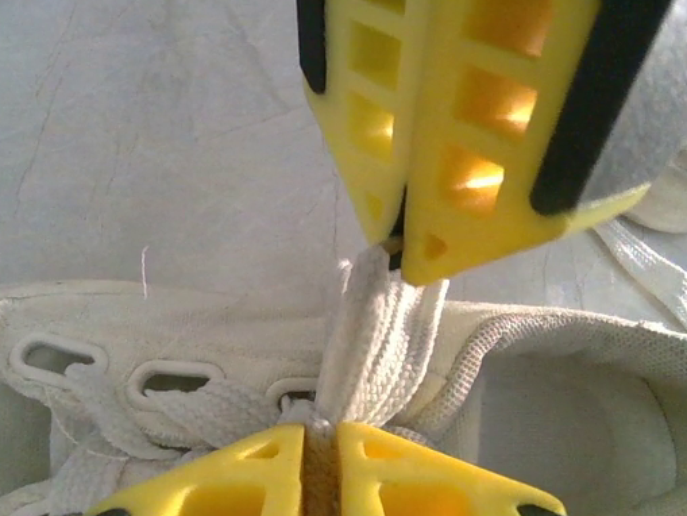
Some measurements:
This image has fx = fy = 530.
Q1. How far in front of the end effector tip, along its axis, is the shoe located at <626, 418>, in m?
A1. 0.077

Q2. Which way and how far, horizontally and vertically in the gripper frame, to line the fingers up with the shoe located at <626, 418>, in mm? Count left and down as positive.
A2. -112, 65

